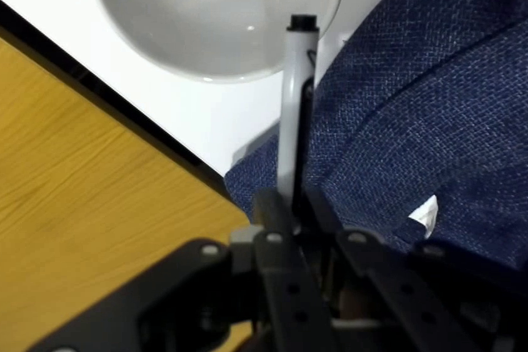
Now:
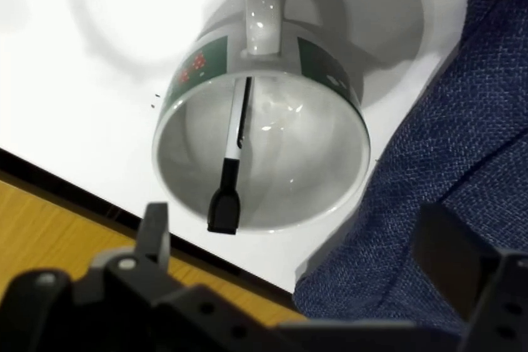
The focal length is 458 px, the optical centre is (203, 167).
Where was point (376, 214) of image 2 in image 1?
[329, 97]
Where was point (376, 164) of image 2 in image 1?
[342, 43]
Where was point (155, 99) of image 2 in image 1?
out of view
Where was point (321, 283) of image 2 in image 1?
[255, 165]
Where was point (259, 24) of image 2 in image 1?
out of view
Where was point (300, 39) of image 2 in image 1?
out of view
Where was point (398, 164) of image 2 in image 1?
[365, 45]
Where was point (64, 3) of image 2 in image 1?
out of view
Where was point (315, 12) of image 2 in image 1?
out of view
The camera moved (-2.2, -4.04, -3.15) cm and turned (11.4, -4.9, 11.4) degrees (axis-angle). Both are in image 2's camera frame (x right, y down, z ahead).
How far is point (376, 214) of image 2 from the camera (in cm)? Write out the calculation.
In image 1: (329, 97)
Lens distortion: small
Corrected for the turn = (329, 97) rotated by (-11.4, 4.9, -11.4) degrees = (362, 160)
Parallax in y = 160 - 214 = -54 px
Pixels from centre = 160 - 167 = -7 px
Depth = (focal length · move down - pixels from centre · move ahead) / parallax = (458 · (-4.04) - (-7) · (-3.15)) / (-54) = (-1850.32 - 22.05) / (-54) = -1872.37 / (-54) = 34.7 cm
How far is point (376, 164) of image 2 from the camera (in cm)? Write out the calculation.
In image 1: (342, 43)
Lens distortion: small
Corrected for the turn = (342, 43) rotated by (-11.4, 4.9, -11.4) degrees = (361, 106)
Parallax in y = 106 - 164 = -58 px
Pixels from centre = 106 - 167 = -61 px
Depth = (focal length · move down - pixels from centre · move ahead) / parallax = (458 · (-4.04) - (-61) · (-3.15)) / (-58) = (-1850.32 - 192.15) / (-58) = -2042.47 / (-58) = 35.2 cm
